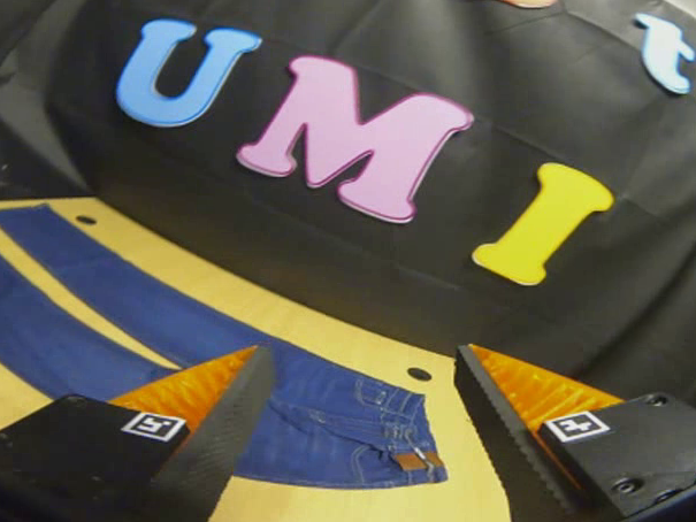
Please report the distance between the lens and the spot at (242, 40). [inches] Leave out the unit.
23.4
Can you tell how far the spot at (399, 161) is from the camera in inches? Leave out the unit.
24.6
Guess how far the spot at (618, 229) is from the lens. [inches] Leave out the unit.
22.4
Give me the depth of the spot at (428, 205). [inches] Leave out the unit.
25.7
